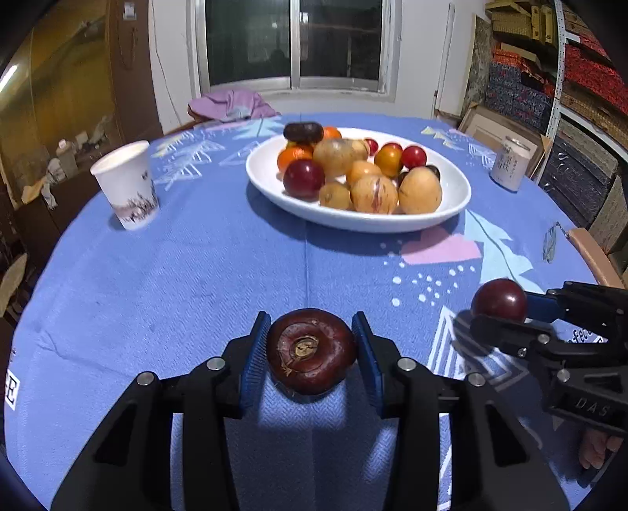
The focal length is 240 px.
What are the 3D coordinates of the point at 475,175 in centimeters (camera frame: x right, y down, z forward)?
(29.3, -14.9, 33.7)

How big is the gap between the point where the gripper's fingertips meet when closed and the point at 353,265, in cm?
7.1

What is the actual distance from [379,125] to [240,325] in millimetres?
510

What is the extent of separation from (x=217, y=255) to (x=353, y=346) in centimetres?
13.7

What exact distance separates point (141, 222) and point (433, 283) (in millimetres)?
298

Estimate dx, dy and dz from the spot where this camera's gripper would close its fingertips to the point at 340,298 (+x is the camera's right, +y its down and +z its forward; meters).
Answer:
(0.021, -0.007, 0.034)

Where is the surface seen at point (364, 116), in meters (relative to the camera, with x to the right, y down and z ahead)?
(0.135, -0.355, 0.517)

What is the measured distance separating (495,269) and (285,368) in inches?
8.30

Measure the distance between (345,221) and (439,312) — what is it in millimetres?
97

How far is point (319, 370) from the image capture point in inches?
3.75

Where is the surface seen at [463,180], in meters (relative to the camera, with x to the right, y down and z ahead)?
(0.178, -0.091, 0.230)

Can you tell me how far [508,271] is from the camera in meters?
0.180

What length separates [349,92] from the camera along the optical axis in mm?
1168

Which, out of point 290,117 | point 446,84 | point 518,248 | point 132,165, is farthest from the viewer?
point 446,84

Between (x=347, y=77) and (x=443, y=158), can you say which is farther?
(x=347, y=77)

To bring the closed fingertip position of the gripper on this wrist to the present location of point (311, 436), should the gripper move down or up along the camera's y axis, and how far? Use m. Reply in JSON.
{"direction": "down", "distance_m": 0.057}

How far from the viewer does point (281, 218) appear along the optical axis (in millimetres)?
228

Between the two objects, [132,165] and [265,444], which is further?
[132,165]

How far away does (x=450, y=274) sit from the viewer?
7.06 inches

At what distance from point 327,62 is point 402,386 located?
5.176 ft

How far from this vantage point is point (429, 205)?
0.189m

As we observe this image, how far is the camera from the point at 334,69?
1.120 m

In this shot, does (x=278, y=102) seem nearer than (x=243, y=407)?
No

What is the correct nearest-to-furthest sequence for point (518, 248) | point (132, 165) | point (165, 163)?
point (132, 165) < point (518, 248) < point (165, 163)

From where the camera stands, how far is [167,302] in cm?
15.7

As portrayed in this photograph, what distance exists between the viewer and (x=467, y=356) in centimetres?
12.9

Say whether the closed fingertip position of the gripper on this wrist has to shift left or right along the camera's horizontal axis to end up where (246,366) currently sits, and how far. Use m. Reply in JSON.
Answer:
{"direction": "left", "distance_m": 0.022}
